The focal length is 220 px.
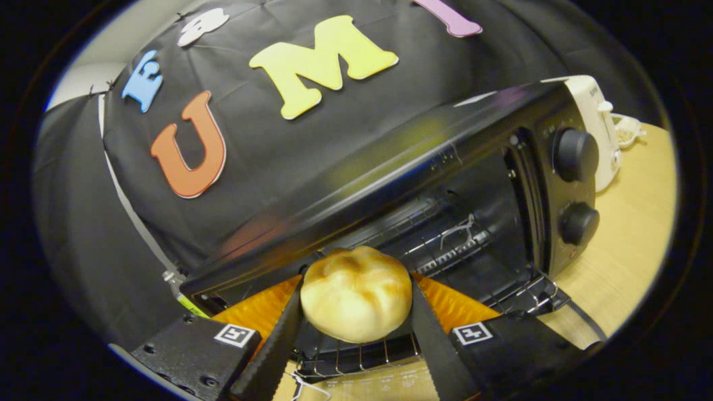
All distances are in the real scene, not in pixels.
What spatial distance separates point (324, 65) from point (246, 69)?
21.4 cm

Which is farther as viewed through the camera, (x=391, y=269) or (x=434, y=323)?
(x=391, y=269)

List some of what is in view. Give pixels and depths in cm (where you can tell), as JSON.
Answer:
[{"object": "wire rack", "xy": [358, 360]}, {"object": "toaster oven", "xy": [432, 189]}, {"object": "round golden bread roll", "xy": [355, 302], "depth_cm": 10.1}, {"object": "black cloth booth wall", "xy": [122, 228]}, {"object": "small bowl", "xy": [629, 129]}]

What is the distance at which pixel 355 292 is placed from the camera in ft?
0.35

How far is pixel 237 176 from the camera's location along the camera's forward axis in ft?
1.44

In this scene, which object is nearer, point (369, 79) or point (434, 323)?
point (434, 323)

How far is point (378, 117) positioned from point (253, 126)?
0.912 ft

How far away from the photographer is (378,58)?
39.8 cm

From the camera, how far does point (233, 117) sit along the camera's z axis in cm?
41.9

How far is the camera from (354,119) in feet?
1.39

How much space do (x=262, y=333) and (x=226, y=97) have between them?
0.57m

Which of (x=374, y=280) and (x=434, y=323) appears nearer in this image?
(x=434, y=323)

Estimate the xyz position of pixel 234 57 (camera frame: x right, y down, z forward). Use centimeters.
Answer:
(-34.4, -45.3, 39.5)

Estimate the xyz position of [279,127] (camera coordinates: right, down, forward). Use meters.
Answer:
(-0.168, -0.182, 0.427)

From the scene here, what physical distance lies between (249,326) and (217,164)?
48.9 centimetres

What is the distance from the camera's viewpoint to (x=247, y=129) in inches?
16.74

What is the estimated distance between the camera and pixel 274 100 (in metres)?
0.42

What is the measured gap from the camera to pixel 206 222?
0.45 metres
